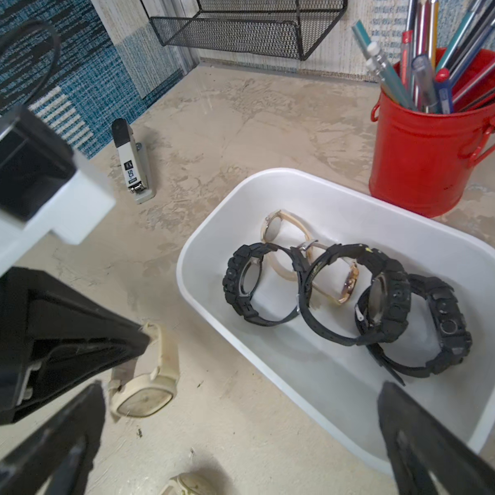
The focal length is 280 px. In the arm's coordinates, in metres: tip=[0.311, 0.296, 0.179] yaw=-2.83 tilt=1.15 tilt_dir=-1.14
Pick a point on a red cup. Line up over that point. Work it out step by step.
Red cup: at (428, 147)
Going straight down, the gripper lands at: (294, 448)
Offset right in the picture ≈ 0.144 m
Offset up in the picture ≈ 0.190 m
Picture right, in the arm's axes = (cos(yaw), sin(yaw)) = (cos(-2.83), sin(-2.83)) = (-0.952, -0.307)
Picture up, in the arm's axes = (-sin(yaw), cos(yaw)) = (0.307, -0.952)
Move = offset right · picture right + offset up · picture up = 0.144 · (-0.952, -0.307) + 0.190 · (0.307, -0.952) = (-0.079, -0.225) m
Goal = tip + move = (0.311, 0.296) + (-0.079, -0.225) = (0.232, 0.071) m
Length of the move = √((-0.079)² + (-0.225)²) = 0.238 m
Already lined up (within 0.02 m)? 0.238 ≥ 0.02, so no
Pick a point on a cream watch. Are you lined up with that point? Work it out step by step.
Cream watch: at (140, 396)
Going straight down, the gripper lands at: (294, 448)
Offset right in the picture ≈ -0.082 m
Offset up in the picture ≈ 0.018 m
Picture right, in the arm's axes = (cos(yaw), sin(yaw)) = (cos(-2.83), sin(-2.83)) = (-0.952, -0.307)
Picture up, in the arm's axes = (-sin(yaw), cos(yaw)) = (0.307, -0.952)
Move = offset right · picture right + offset up · picture up = -0.082 · (-0.952, -0.307) + 0.018 · (0.307, -0.952) = (0.084, 0.008) m
Goal = tip + move = (0.311, 0.296) + (0.084, 0.008) = (0.395, 0.304) m
Length of the move = √(0.084² + 0.008²) = 0.084 m
Lined up (within 0.02 m)? 0.084 ≥ 0.02, so no
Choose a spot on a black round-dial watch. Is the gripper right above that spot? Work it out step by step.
Black round-dial watch: at (431, 287)
Going straight down, the gripper lands at: (294, 448)
Offset right in the picture ≈ 0.121 m
Offset up in the picture ≈ 0.091 m
Picture right, in the arm's axes = (cos(yaw), sin(yaw)) = (cos(-2.83), sin(-2.83)) = (-0.952, -0.307)
Picture up, in the arm's axes = (-sin(yaw), cos(yaw)) = (0.307, -0.952)
Move = offset right · picture right + offset up · picture up = 0.121 · (-0.952, -0.307) + 0.091 · (0.307, -0.952) = (-0.087, -0.124) m
Goal = tip + move = (0.311, 0.296) + (-0.087, -0.124) = (0.224, 0.172) m
Length of the move = √((-0.087)² + (-0.124)²) = 0.151 m
Lined up (within 0.02 m)? 0.151 ≥ 0.02, so no
